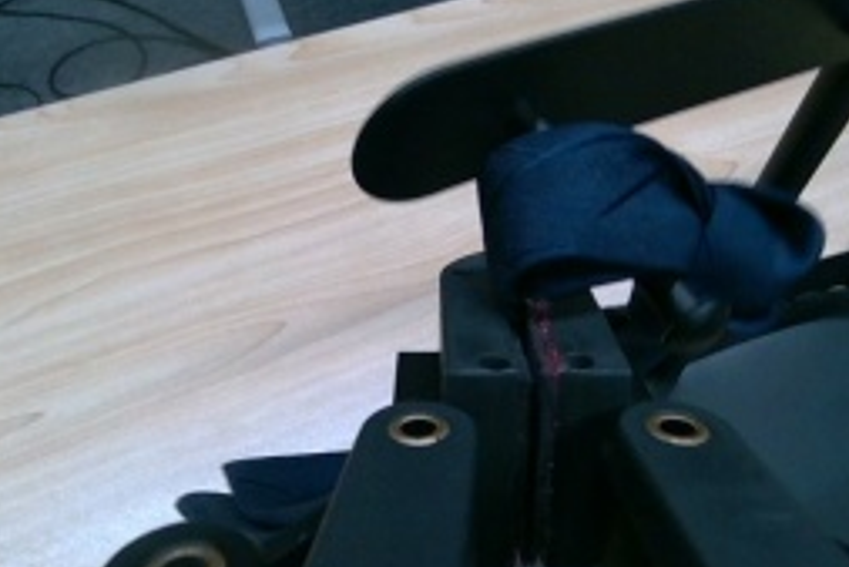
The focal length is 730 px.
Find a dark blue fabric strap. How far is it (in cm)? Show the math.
Pixel: (602, 213)
Endpoints: (482, 205), (822, 239)
Size in pixels = sqrt((822 - 482)**2 + (239 - 205)**2) = 342 px
True size ~ 4.2 cm
Depth = focal length * true size / size in pixels = 730 * 4.2 / 342 = 9.0 cm
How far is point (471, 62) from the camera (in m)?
0.093
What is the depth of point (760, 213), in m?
0.087
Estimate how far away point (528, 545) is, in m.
0.087
